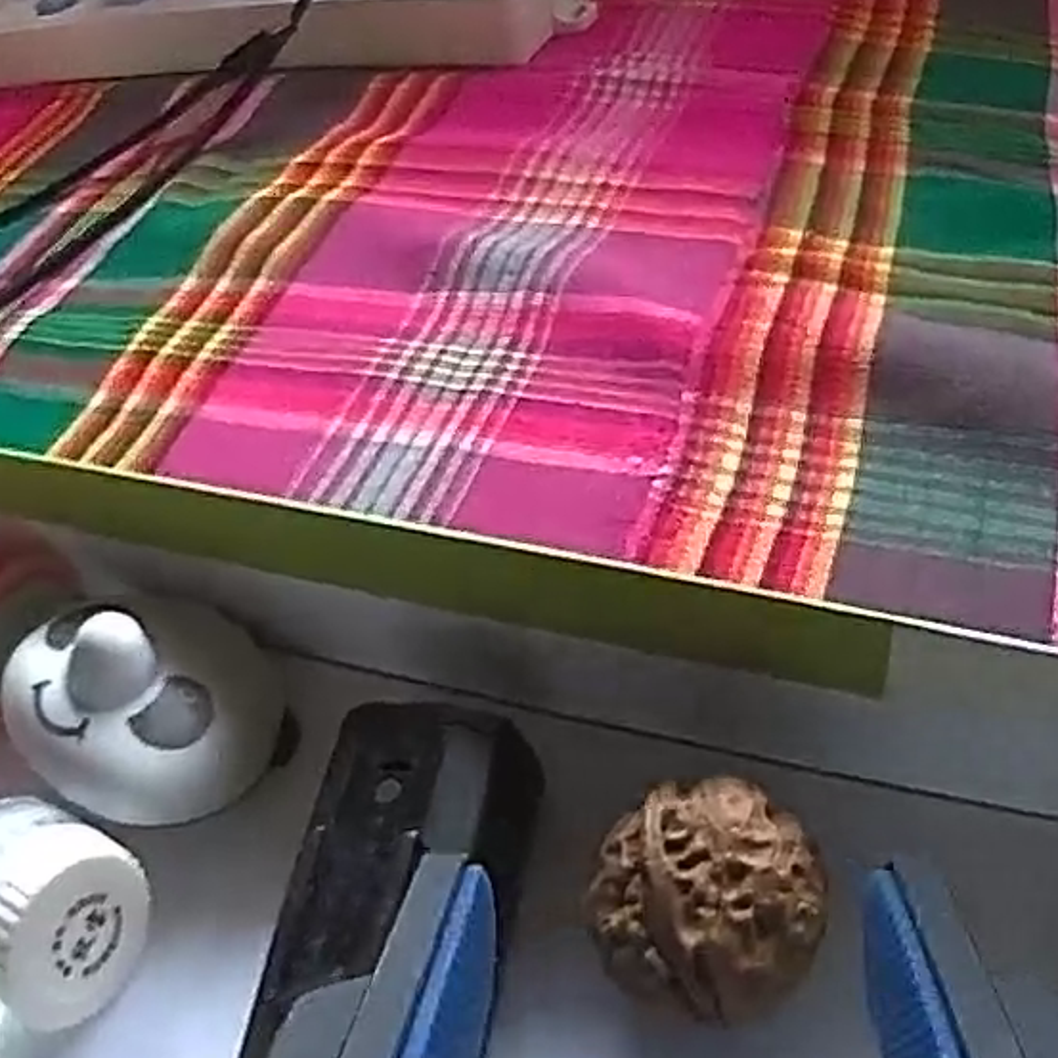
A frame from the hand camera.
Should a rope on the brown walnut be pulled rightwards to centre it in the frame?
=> no
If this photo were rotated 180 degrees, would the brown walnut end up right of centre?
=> no
